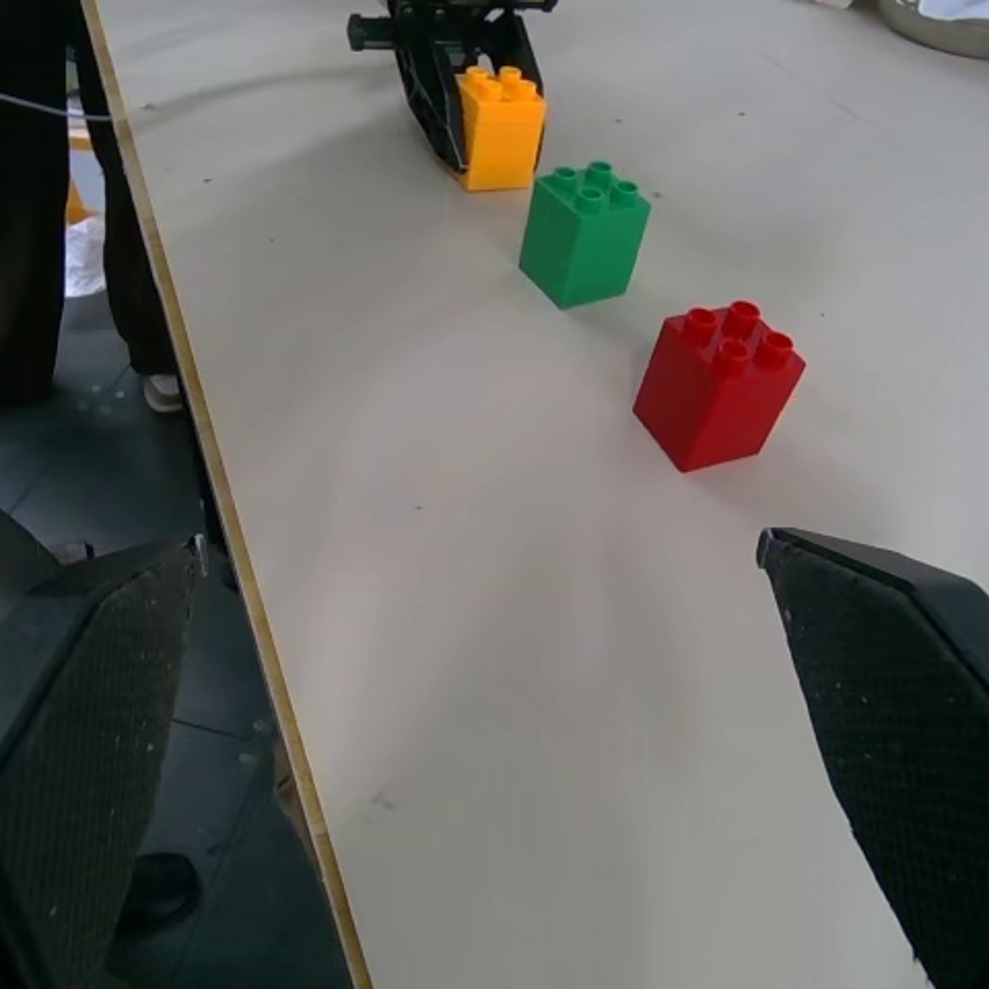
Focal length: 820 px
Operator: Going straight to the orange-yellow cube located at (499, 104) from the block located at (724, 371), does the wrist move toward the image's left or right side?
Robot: left
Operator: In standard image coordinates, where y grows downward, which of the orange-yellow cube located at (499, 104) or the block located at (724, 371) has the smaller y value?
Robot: the orange-yellow cube
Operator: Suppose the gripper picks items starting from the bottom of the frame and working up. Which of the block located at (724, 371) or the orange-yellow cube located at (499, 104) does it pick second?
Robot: the orange-yellow cube
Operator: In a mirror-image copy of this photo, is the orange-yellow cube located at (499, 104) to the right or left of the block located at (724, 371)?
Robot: right
